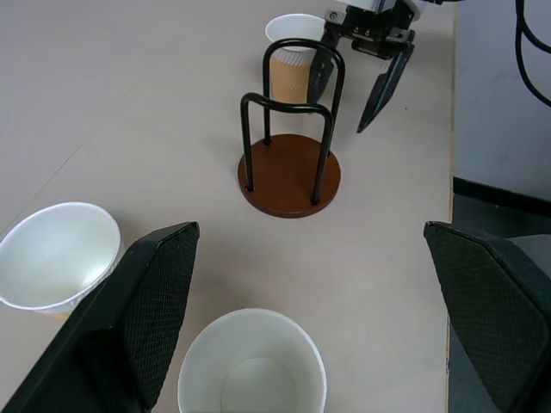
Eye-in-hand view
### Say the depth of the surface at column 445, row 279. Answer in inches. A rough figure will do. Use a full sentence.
Seen from the camera, the surface at column 445, row 279 lies at a depth of 4 inches.

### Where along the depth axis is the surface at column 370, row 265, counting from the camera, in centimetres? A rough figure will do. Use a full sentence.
Measured from the camera, the surface at column 370, row 265 is 30 centimetres away.

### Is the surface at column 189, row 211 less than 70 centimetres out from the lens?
Yep

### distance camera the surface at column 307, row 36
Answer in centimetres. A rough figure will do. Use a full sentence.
The z-distance from the camera to the surface at column 307, row 36 is 36 centimetres.

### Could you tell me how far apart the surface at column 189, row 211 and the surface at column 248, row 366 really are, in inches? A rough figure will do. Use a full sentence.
The surface at column 189, row 211 and the surface at column 248, row 366 sit about 6 inches from each other.

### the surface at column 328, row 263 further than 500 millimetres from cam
Nope

